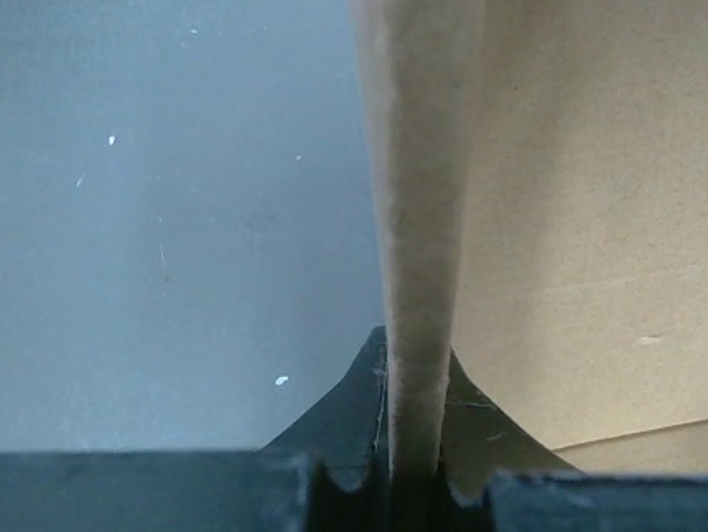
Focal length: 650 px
point x=13, y=236 distance from viewpoint (centimetres) = 22.8
point x=139, y=180 distance from viewpoint (centimetres) = 23.2
point x=499, y=188 distance from viewpoint (centimetres) = 12.0
point x=168, y=392 distance from viewpoint (centimetres) = 21.1
point x=206, y=399 distance from viewpoint (centimetres) = 21.0
point x=509, y=358 distance from viewpoint (centimetres) = 16.2
